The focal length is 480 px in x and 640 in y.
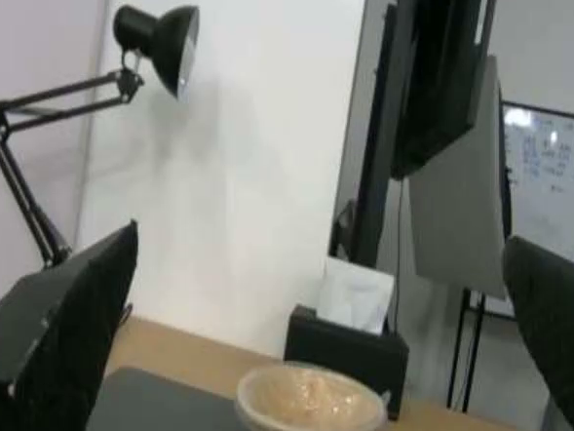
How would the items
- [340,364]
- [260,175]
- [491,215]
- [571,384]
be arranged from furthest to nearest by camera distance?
[491,215], [260,175], [340,364], [571,384]

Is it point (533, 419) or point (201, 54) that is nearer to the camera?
point (201, 54)

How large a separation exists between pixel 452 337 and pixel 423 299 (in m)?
0.26

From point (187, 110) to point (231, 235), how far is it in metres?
0.21

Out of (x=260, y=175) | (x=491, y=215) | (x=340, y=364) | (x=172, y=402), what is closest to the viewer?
(x=172, y=402)

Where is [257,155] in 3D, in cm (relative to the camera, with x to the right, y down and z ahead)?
(-5.9, -8.9, 95.8)

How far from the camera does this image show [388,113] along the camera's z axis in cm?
105.2

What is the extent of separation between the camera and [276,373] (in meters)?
0.56

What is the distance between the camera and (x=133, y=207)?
98.1cm

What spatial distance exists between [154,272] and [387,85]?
58.6cm

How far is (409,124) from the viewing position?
3.470ft

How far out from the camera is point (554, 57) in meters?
2.90

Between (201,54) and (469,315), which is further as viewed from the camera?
(469,315)

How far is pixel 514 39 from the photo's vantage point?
2.95 m

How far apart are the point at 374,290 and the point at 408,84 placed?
0.42m

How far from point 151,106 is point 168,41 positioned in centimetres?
21.2

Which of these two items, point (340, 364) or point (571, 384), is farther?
point (340, 364)

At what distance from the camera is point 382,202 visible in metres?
1.05

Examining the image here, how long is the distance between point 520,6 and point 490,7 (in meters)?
2.42

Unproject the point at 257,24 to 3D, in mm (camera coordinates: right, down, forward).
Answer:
(-59, -286, 968)

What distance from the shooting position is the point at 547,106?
2896 millimetres

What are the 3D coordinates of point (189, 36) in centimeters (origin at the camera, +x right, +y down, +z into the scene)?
(-16.7, -22.8, 82.1)

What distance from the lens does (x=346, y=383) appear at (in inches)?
23.23
